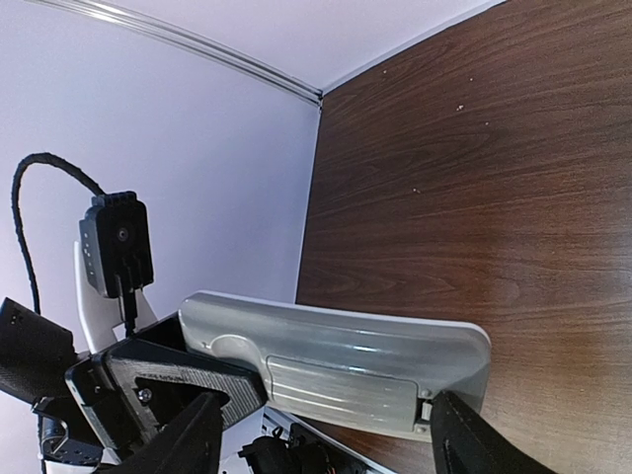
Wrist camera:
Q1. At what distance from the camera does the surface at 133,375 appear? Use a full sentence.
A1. In this image, the depth of the surface at 133,375 is roughly 131 millimetres.

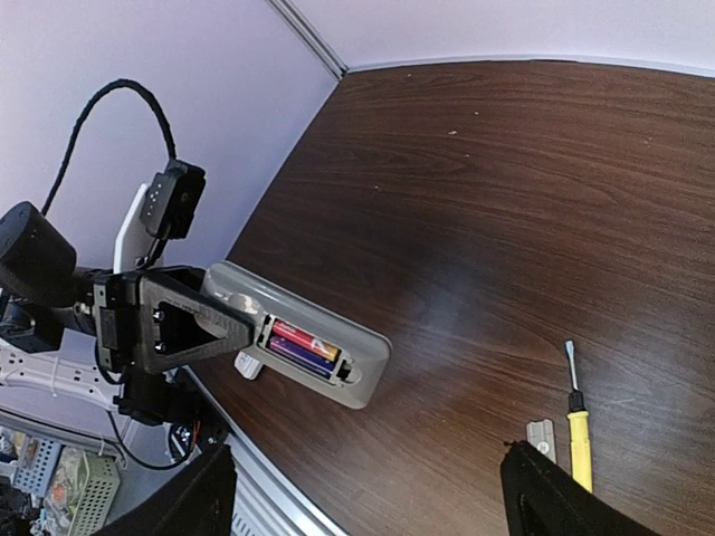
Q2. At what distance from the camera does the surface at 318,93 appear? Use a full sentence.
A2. In this image, the depth of the surface at 318,93 is roughly 829 millimetres.

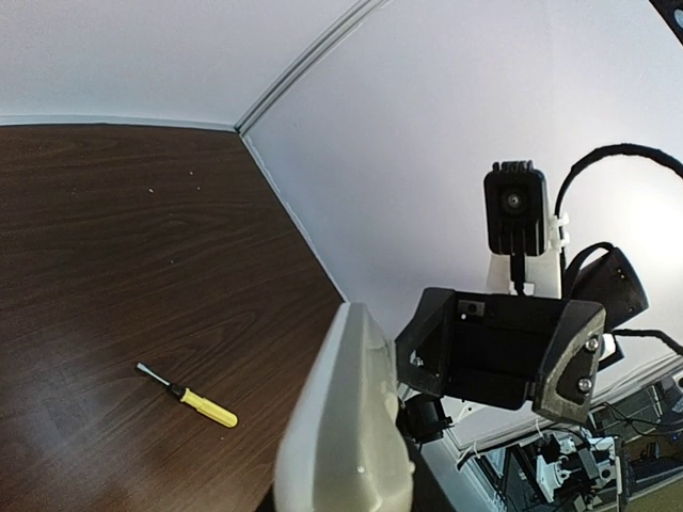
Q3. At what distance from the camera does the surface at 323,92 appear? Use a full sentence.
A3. In this image, the depth of the surface at 323,92 is roughly 771 millimetres.

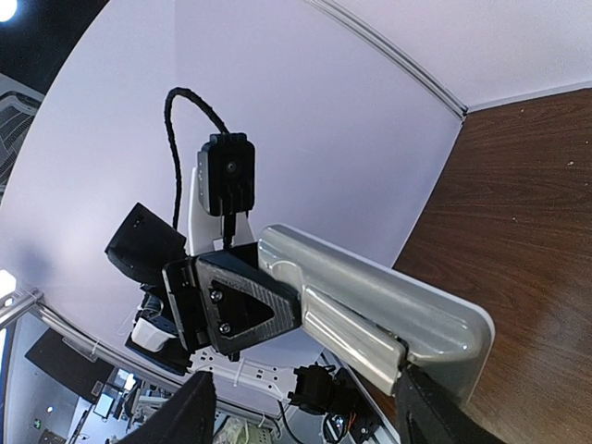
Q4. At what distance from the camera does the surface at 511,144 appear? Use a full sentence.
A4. In this image, the depth of the surface at 511,144 is roughly 526 millimetres.

